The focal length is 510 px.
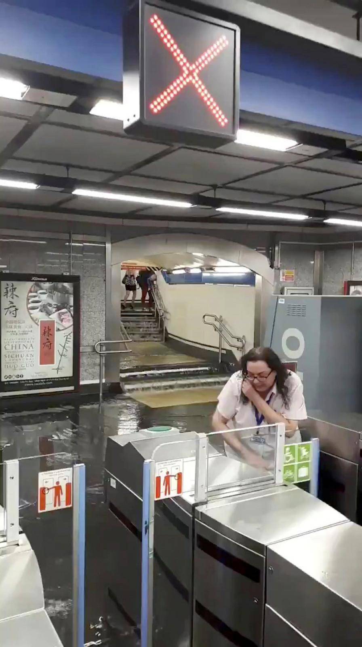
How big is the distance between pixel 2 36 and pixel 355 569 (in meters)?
2.11

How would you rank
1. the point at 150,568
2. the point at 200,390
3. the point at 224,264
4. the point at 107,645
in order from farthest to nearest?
the point at 224,264 → the point at 200,390 → the point at 107,645 → the point at 150,568

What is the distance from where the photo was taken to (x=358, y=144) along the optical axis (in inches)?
139

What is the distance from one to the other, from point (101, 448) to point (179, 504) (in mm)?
3425

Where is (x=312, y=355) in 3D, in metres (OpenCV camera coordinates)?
(1.02, 0.25, 3.91)

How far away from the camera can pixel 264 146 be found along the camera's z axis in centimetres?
340

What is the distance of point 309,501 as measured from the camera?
1840mm

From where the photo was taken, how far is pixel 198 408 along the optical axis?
709 cm

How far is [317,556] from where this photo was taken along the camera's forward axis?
4.86 feet

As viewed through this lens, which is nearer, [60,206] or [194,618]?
[194,618]

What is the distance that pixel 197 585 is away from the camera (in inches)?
74.4

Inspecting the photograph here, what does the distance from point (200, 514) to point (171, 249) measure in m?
6.59

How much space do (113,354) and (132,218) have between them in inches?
83.0

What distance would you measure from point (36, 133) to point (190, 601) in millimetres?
3098

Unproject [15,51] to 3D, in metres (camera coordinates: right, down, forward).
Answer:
(-0.61, -1.00, 1.87)

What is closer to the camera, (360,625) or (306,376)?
(360,625)

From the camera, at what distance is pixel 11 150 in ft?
13.3

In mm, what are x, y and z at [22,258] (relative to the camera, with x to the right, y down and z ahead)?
(-2236, -917, 7172)

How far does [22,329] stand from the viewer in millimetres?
6957

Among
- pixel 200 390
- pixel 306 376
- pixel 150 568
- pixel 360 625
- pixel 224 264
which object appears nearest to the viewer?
pixel 360 625

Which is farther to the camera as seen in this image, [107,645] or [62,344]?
[62,344]

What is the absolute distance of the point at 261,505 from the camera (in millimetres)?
1832

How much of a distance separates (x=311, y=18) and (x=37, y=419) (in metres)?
5.18
